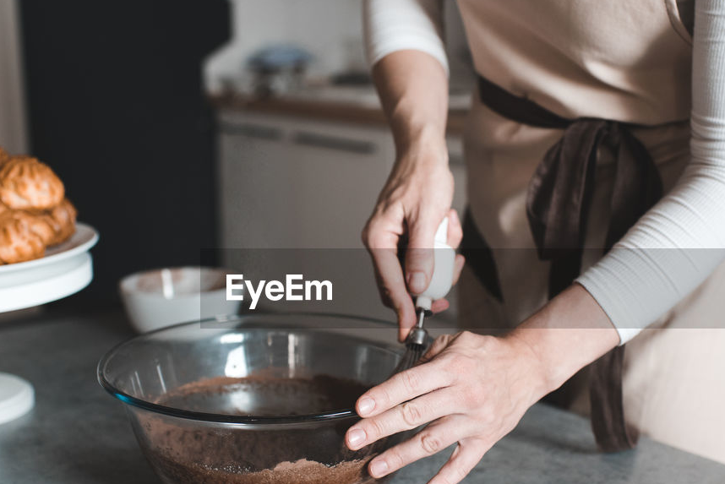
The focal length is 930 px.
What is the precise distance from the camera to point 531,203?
994 mm

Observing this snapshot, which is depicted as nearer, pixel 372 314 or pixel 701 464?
pixel 701 464

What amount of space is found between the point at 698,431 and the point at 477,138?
0.42 meters

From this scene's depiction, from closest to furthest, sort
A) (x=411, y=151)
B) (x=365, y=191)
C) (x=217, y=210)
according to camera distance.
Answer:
1. (x=411, y=151)
2. (x=365, y=191)
3. (x=217, y=210)

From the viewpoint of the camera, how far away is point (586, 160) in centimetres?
94

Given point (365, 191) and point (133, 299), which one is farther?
point (365, 191)

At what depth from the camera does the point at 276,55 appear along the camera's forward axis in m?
3.15

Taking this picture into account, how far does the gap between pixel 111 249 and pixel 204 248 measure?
33 cm

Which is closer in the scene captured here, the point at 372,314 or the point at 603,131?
the point at 603,131

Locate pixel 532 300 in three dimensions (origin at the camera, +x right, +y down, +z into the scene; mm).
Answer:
(199, 68, 1081)

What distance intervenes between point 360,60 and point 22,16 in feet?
4.15

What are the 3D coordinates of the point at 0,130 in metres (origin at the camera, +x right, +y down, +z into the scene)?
(-1.01, -0.31, 2.60)

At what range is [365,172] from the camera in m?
2.50

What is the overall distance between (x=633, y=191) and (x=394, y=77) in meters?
0.30

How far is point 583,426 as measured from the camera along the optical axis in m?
0.88

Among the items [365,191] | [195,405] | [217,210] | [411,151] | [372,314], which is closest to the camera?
[195,405]

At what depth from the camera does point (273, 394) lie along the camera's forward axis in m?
0.78

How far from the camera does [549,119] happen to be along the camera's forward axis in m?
1.01

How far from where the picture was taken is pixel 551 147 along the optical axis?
39.0 inches

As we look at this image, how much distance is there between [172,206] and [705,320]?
7.03 feet

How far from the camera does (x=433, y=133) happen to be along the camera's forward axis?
3.09 ft

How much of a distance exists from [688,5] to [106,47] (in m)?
2.09

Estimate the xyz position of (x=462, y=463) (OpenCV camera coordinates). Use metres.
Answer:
(0.07, 0.16, 0.65)
